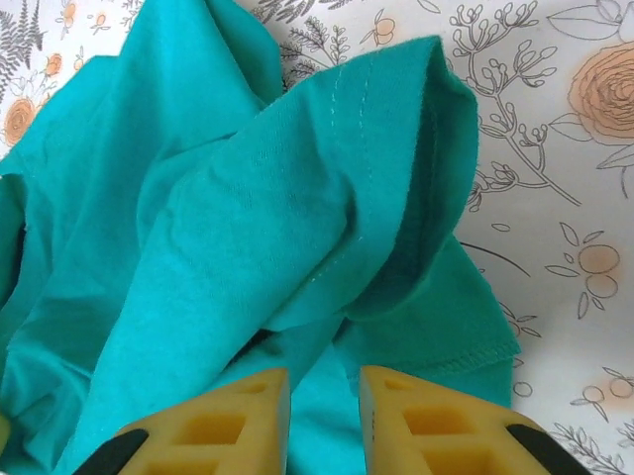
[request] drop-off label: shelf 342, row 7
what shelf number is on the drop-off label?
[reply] the shelf number is 342.
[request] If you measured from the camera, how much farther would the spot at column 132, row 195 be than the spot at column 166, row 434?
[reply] roughly 126 millimeters
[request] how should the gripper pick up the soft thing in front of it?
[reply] pinch a raised fold gently
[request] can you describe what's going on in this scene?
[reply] a crumpled teal garment or piece of fabric with stitched hems is lying on a white surface printed with flowers and leaves. two yellow gripper fingers reach in from the bottom edge, close to the fabric.
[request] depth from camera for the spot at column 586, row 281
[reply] roughly 144 millimeters
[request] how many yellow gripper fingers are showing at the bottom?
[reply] there are two yellow gripper fingers at the bottom.
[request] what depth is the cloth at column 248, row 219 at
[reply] roughly 93 millimeters
